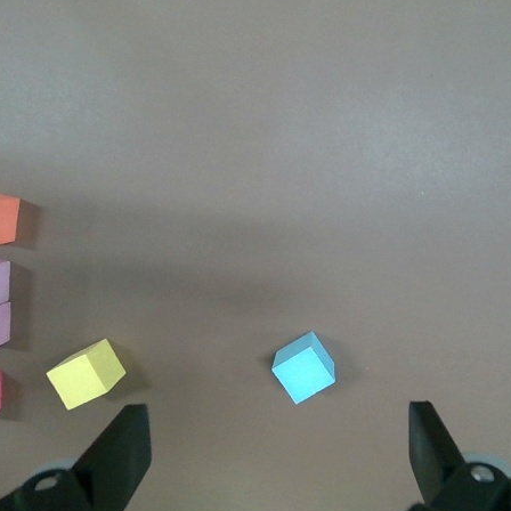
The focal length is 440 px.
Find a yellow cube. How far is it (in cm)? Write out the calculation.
Location: (90, 372)
Edges: (75, 353), (98, 396)
Apparent span = √((98 − 75)² + (396 − 353)²) = 49 px
Physical span ≈ 6.6 cm
Depth = focal length × physical span ÷ apparent span = 440 × 6.6 ÷ 49 = 59.3 cm
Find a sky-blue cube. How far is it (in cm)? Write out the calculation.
Location: (302, 368)
Edges: (289, 345), (318, 391)
Apparent span = √((318 − 289)² + (391 − 345)²) = 54 px
Physical span ≈ 7.3 cm
Depth = focal length × physical span ÷ apparent span = 440 × 7.3 ÷ 54 = 59.5 cm
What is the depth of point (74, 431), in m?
0.662
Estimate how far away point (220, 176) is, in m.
0.593
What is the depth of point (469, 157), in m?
0.578
